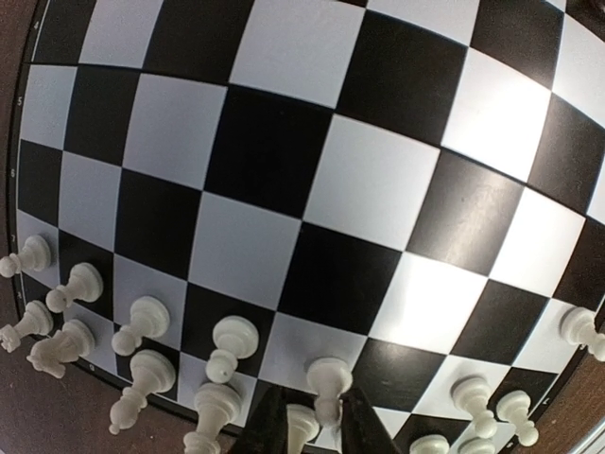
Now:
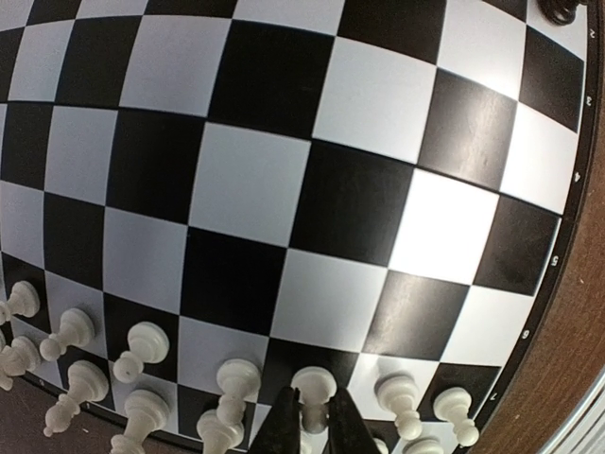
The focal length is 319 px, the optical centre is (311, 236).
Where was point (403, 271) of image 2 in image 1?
[499, 281]
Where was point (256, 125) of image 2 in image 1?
[388, 125]
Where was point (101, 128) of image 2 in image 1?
[204, 104]
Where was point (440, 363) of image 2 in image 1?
[511, 368]
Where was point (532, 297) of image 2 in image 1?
[595, 313]
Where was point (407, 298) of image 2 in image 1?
[498, 306]
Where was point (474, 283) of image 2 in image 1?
[553, 296]
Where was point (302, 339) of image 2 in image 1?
[398, 339]
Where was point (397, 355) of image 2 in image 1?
[478, 358]
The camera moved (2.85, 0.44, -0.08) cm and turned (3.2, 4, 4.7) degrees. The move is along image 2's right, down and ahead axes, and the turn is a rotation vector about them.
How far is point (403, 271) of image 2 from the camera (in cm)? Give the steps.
Match in image 1: (499, 281)
Lens distortion: too large to triangulate
Depth ≈ 9.7 cm
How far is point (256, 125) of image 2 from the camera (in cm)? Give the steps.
Match in image 1: (388, 125)
Lens distortion: too large to triangulate
Depth ≈ 8.6 cm
